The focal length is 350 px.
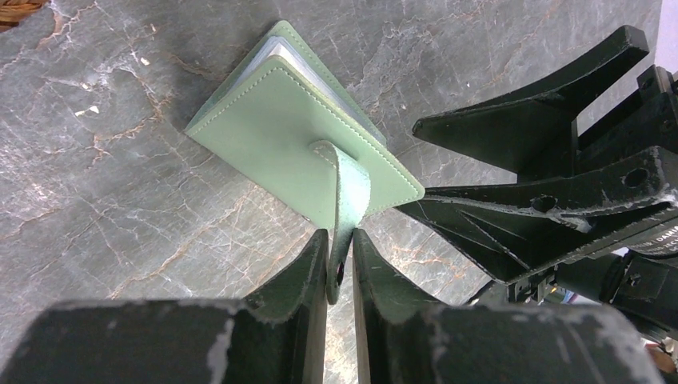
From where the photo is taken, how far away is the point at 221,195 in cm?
19.7

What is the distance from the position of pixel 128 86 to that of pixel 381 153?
12.2 centimetres

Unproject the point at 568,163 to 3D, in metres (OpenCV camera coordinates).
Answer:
(0.120, -0.016, 0.184)

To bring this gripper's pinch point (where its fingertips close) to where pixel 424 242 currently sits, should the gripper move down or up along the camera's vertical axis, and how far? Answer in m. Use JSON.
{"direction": "down", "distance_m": 0.024}

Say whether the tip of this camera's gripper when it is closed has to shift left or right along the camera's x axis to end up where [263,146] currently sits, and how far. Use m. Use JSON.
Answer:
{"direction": "left", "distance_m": 0.037}

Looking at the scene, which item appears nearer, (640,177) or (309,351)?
(309,351)

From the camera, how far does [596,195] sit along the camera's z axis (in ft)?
0.435

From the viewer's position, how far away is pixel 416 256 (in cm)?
30.2

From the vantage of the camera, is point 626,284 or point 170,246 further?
point 626,284

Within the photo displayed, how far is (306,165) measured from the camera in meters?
0.171

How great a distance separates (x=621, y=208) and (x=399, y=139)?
0.506ft

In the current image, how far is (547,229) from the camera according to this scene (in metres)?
0.170

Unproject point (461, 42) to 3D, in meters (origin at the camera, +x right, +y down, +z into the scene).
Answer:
(0.092, -0.118, 0.270)

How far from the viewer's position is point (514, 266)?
0.624 feet

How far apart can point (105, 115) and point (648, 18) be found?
60.7 centimetres

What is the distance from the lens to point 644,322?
34.3cm

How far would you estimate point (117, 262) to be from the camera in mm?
176

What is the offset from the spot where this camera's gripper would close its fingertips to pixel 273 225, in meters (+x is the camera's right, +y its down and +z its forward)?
(-0.043, 0.002, 0.070)

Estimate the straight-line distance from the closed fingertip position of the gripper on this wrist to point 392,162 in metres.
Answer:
0.044

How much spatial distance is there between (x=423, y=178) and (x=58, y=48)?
0.775 feet

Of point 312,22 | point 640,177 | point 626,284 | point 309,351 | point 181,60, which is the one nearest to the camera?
point 309,351

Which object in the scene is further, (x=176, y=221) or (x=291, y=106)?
(x=176, y=221)

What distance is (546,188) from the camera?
0.152 metres

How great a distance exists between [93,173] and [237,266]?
3.59 inches

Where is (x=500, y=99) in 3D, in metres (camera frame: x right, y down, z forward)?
(0.090, -0.054, 0.200)

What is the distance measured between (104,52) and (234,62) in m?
0.058

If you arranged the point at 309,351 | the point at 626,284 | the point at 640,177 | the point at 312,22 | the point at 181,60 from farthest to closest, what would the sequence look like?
the point at 626,284 > the point at 312,22 > the point at 181,60 > the point at 640,177 > the point at 309,351
